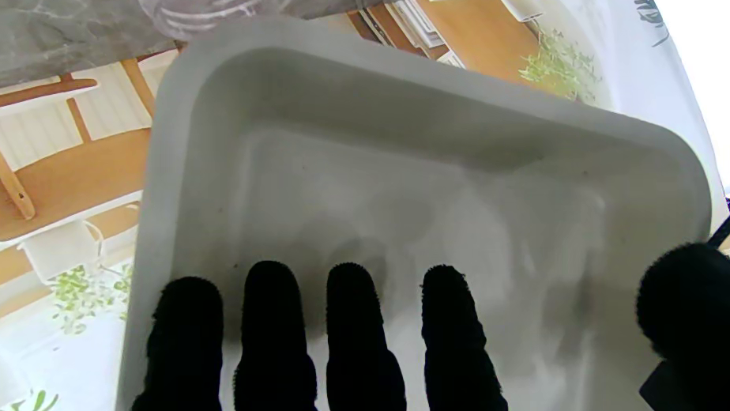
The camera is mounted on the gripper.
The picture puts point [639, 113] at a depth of 70 centimetres.
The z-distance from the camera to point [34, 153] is 36 centimetres.
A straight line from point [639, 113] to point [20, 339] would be 84 centimetres long.
